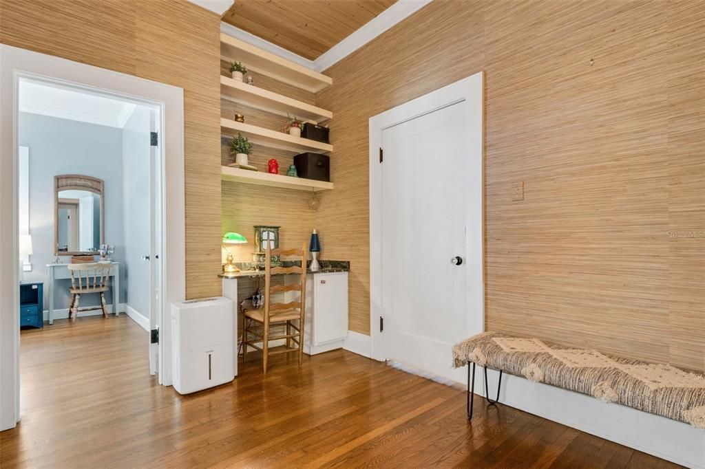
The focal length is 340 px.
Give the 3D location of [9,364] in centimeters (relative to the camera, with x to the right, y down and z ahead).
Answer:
(-209, 79, 208)

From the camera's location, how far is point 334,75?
12.5ft

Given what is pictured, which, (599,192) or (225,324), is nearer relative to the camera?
(599,192)

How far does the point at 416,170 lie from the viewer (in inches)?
117

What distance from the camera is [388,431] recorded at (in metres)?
1.99

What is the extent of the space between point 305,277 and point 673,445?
8.53 ft

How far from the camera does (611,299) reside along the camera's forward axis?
6.31ft

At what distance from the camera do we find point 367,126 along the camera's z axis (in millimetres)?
3412

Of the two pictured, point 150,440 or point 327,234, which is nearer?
point 150,440

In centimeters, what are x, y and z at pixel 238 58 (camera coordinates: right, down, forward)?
(-112, -173, 336)

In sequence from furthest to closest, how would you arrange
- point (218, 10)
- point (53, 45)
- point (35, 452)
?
point (218, 10) → point (53, 45) → point (35, 452)

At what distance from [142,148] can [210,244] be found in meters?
2.63

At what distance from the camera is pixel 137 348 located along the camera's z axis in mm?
3588

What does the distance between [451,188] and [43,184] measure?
5864 mm

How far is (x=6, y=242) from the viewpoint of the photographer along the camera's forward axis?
2.08 meters

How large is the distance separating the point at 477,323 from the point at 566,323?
571 millimetres

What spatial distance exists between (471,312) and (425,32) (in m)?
2.34

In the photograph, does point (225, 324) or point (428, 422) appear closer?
point (428, 422)

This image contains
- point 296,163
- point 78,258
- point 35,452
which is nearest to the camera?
point 35,452

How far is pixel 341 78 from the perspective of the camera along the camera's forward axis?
3.73 metres

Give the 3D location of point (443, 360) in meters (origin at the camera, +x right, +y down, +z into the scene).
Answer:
(0.73, 1.01, 2.75)

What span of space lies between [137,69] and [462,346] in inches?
120

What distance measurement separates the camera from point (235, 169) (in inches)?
122
